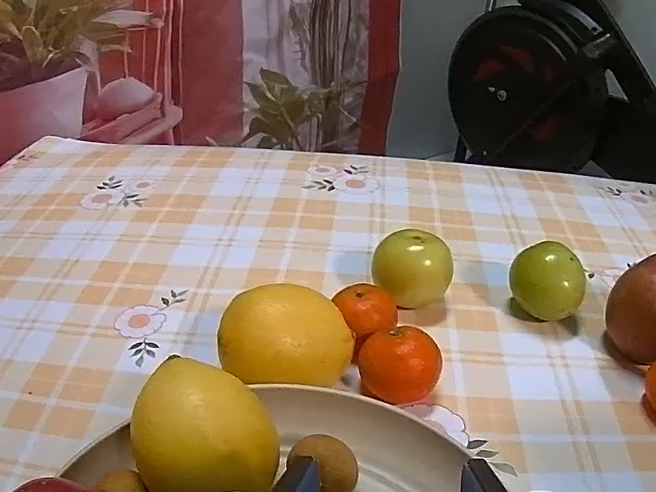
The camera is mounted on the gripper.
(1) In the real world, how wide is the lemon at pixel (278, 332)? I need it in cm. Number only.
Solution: 6.2
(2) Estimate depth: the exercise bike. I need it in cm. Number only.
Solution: 136.1
